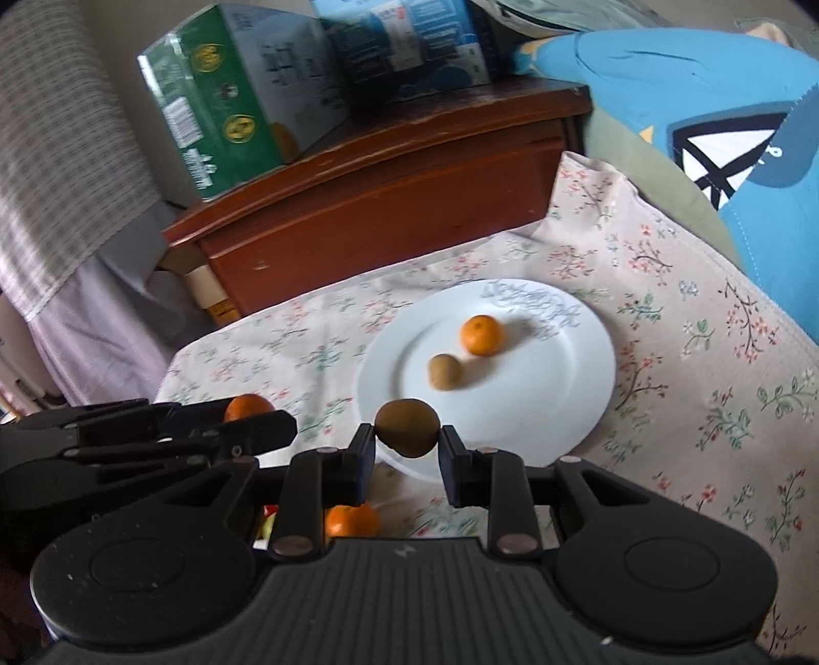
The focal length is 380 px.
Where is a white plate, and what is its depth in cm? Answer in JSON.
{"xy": [533, 400], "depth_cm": 26.0}
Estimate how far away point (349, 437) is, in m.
0.297
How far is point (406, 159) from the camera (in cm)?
35.1
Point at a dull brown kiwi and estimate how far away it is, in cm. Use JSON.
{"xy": [408, 425], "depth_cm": 14.2}
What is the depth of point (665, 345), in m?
0.250
